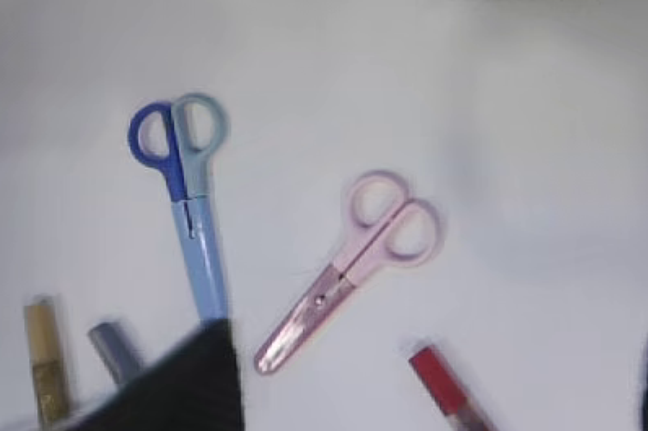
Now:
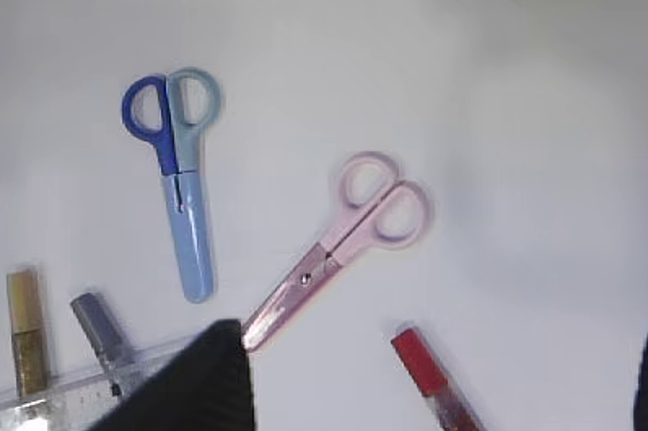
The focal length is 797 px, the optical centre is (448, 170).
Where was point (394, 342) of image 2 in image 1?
[412, 361]
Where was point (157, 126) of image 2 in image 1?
[164, 152]
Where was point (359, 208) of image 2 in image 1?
[370, 228]
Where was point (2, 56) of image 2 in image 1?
[7, 88]
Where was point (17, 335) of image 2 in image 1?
[36, 366]
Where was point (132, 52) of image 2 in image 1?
[136, 80]
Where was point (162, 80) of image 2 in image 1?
[166, 106]
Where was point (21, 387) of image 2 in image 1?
[43, 417]
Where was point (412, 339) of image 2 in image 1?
[430, 357]
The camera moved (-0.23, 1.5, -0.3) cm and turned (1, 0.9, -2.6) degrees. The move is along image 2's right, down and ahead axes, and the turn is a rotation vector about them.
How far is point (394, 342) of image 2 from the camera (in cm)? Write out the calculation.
Same point in image 1: (412, 361)
Lens distortion: small
Corrected for the turn = (412, 361) rotated by (-1, -0.9, 2.6) degrees = (390, 374)
Parallax in y = 374 - 342 = 32 px
Pixels from centre = 374 - 170 = 204 px
Depth = (focal length × move down - pixels from centre × move ahead) / parallax = (797 × 1.5 - 204 × (-0.3)) / 32 = (1195.5 - (-61.2)) / 32 = 1256.7 / 32 = 39.3 cm
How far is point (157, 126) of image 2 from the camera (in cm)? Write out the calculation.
Same point in image 1: (164, 152)
Lens distortion: small
Corrected for the turn = (164, 152) rotated by (-1, -0.9, 2.6) degrees = (151, 153)
Parallax in y = 153 - 126 = 27 px
Pixels from centre = 153 - 170 = -17 px
Depth = (focal length × move down - pixels from centre × move ahead) / parallax = (797 × 1.5 - (-17) × (-0.3)) / 27 = (1195.5 - 5.1) / 27 = 1190.4 / 27 = 44.1 cm
